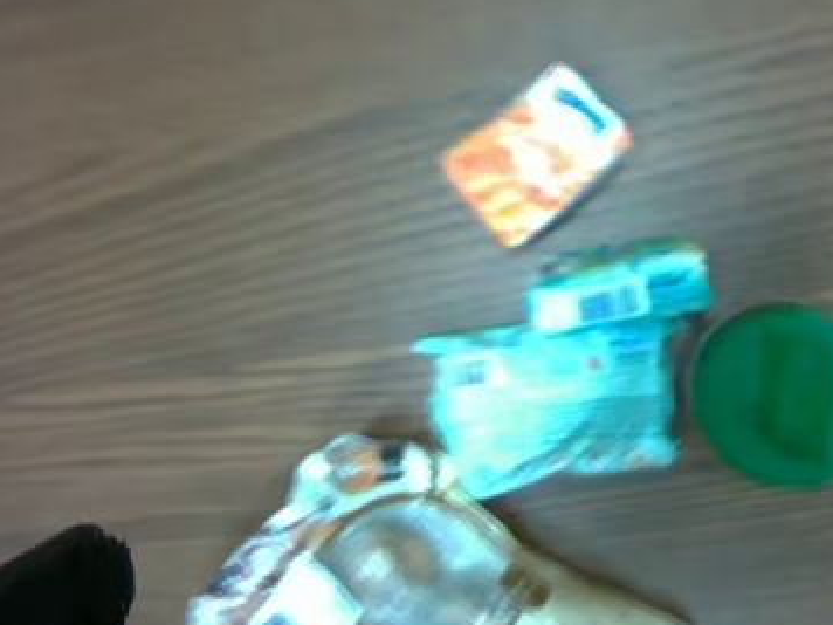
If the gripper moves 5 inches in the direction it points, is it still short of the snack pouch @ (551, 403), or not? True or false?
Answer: True.
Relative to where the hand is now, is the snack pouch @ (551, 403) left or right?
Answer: Right.
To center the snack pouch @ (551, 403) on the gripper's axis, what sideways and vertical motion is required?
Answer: Right 0.6 inches, then down 4.6 inches.
